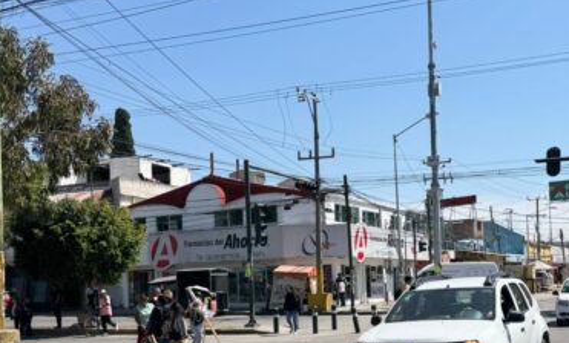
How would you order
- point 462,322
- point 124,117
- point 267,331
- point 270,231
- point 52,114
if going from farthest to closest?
point 124,117 → point 270,231 → point 267,331 → point 52,114 → point 462,322

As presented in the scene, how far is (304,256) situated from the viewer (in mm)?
50360

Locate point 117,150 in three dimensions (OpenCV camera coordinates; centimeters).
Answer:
(-1293, -158, 7526)

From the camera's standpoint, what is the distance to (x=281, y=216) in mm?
51459

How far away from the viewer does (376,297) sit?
5918cm

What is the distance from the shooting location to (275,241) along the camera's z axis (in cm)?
5079

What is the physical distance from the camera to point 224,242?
51.5 metres

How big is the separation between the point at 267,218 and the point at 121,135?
28101 mm

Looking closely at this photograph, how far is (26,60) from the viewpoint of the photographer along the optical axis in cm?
1722

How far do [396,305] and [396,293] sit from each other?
154 feet

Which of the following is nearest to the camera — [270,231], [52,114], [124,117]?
[52,114]

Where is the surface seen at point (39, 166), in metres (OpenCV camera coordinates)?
(-4.71, -0.10, 18.69)

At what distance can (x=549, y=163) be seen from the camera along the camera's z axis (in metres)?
28.6

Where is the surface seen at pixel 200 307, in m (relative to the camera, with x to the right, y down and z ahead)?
(-1.92, 3.09, 21.98)

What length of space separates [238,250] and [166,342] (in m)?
33.0

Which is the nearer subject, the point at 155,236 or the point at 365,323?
the point at 365,323

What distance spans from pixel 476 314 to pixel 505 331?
0.45 metres

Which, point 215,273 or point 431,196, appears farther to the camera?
point 215,273

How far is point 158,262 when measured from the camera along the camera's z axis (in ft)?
145

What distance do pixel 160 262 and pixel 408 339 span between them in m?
33.8

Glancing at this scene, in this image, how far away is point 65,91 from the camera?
755 inches

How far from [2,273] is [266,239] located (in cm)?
3550
